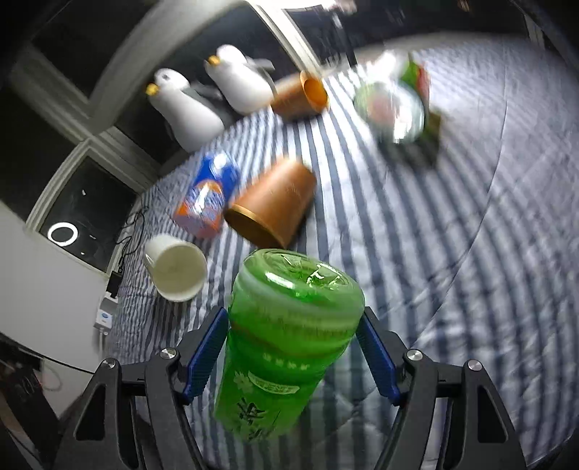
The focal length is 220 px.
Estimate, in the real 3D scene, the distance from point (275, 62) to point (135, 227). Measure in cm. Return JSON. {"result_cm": 64.5}
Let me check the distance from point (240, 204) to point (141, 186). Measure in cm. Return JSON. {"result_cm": 80.6}
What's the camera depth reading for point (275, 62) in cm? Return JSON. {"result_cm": 44.4}
